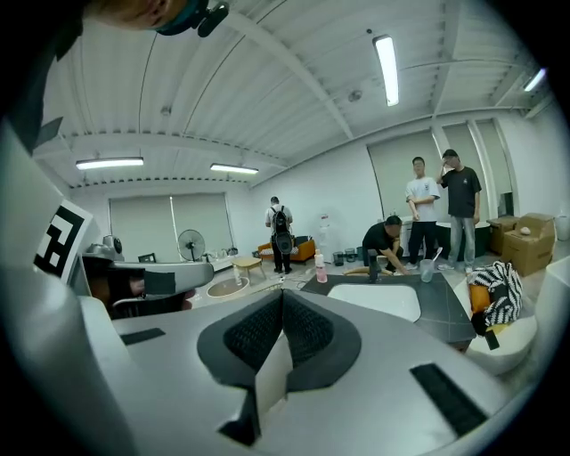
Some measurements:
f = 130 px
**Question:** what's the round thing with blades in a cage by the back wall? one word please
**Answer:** fan

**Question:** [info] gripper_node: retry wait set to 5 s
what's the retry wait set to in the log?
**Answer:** the retry wait is set to 5 s.

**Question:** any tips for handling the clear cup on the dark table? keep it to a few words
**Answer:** grip gently and keep it upright

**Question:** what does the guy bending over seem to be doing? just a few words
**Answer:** working at the dark table

**Question:** distance from camera to point 223,264 in metres? Number only.
**Answer:** 3.62

